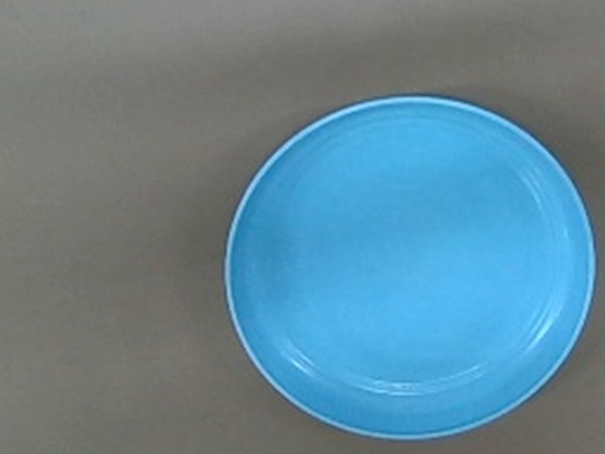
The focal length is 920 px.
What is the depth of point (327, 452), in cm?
54.5
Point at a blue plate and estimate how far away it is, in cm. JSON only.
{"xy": [412, 244], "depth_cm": 51.0}
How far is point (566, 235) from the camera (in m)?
0.507
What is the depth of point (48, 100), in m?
0.482
